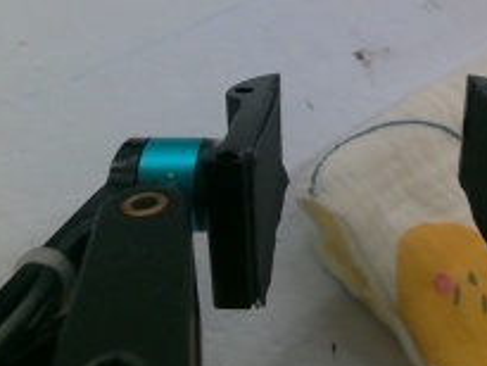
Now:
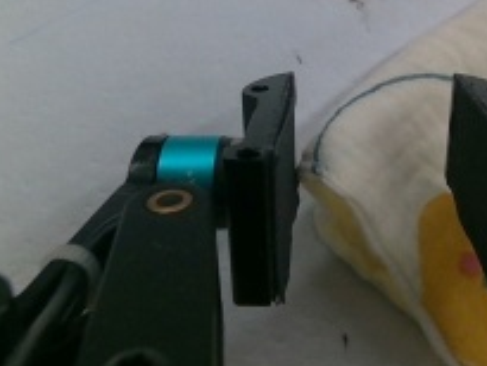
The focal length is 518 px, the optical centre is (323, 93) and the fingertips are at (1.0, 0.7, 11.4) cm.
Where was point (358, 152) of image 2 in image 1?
[350, 180]
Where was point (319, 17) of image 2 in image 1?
[330, 72]
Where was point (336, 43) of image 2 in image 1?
[343, 94]
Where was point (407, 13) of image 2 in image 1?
[406, 72]
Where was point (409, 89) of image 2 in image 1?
[401, 132]
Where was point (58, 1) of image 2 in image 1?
[112, 47]
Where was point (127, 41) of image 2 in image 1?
[165, 82]
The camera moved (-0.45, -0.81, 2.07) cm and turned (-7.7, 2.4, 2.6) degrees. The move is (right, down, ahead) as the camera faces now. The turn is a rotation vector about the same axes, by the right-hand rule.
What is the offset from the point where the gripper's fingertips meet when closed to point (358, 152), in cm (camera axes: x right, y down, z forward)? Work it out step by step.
Match in image 1: (350, 180)
Lens distortion: small
Without the rotation = (350, 180) rotated by (7.7, -2.4, -2.6) degrees = (330, 109)
Parallax in y = 109 - 152 = -43 px
Pixels from centre = 109 - 93 = 16 px
Depth = (focal length × move down - pixels from centre × move ahead) / parallax = (518 × (-0.81) - 16 × 2.07) / (-43) = (-419.58 - 33.12) / (-43) = -452.7 / (-43) = 10.5 cm
Right of the camera = (x - centre x) × depth / focal length = (358 - 323) × 10.5 / 518 = 0.7 cm
Down from the camera = (y - centre y) × depth / focal length = (152 - 93) × 10.5 / 518 = 1.2 cm
Offset = (right, down, depth) - fingertips = (0.7, 1.2, 10.5) - (1.0, 0.7, 11.4) = (-0.3, 0.5, -0.9) cm
Between the fingers? yes
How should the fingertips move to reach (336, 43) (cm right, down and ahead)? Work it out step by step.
Match in image 1: (343, 94)
Lens distortion: small
Without the rotation = (343, 94) rotated by (7.7, -2.4, -2.6) degrees = (320, 24)
Parallax in y = 24 - 43 = -19 px
Pixels from centre = 24 - 93 = -69 px
Depth = (focal length × move down - pixels from centre × move ahead) / parallax = (518 × (-0.81) - (-69) × 2.07) / (-19) = (-419.58 - (-142.83)) / (-19) = -276.75 / (-19) = 14.6 cm
Right of the camera = (x - centre x) × depth / focal length = (336 - 323) × 14.6 / 518 = 0.4 cm
Down from the camera = (y - centre y) × depth / focal length = (43 - 93) × 14.6 / 518 = -1.4 cm
Offset = (right, down, depth) - fingertips = (0.4, -1.4, 14.6) - (1.0, 0.7, 11.4) = (-0.6, -2.1, 3.2) cm
Between the fingers? no
